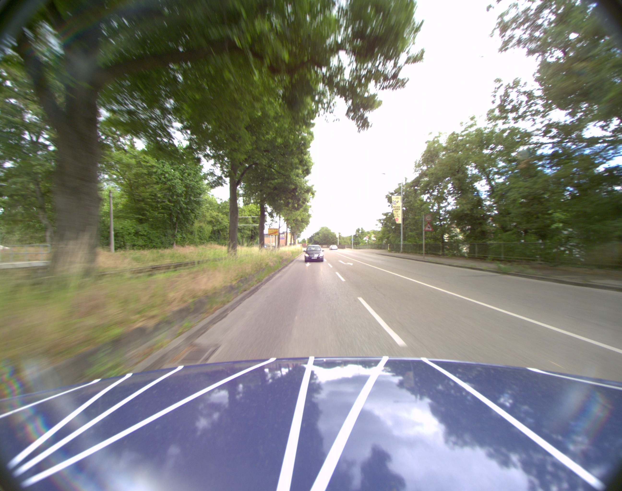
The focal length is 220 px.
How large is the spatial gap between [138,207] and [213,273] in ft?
64.3

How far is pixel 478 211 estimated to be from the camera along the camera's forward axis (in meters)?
16.0

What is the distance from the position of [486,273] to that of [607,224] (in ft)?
14.0

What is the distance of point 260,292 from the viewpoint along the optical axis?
26.2 feet

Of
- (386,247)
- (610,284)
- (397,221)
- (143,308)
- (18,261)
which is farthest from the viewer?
(386,247)

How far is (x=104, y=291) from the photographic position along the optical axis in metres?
3.73

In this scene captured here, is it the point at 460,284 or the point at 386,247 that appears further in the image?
the point at 386,247

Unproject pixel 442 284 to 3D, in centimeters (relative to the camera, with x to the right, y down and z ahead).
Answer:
(503, 142, 843)

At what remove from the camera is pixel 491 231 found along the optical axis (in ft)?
56.4

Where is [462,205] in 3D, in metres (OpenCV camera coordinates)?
(10.11, -2.88, 14.72)

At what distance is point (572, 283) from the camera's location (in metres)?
7.40

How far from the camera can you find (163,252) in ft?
77.4

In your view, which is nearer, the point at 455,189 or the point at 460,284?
the point at 460,284

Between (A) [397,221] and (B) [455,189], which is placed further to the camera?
(A) [397,221]

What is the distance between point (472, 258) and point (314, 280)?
12743 mm

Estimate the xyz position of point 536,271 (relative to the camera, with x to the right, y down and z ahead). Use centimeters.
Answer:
(1056, 110, 1026)

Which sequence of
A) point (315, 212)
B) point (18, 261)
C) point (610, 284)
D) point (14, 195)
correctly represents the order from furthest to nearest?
point (315, 212) → point (14, 195) → point (18, 261) → point (610, 284)

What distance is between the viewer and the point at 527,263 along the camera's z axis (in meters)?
11.7

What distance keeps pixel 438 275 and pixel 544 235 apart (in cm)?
953

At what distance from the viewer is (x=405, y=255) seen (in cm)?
2404

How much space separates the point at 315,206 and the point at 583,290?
32.6 m

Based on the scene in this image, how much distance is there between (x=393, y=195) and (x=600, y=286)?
86.6 ft

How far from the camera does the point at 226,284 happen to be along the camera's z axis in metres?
6.75
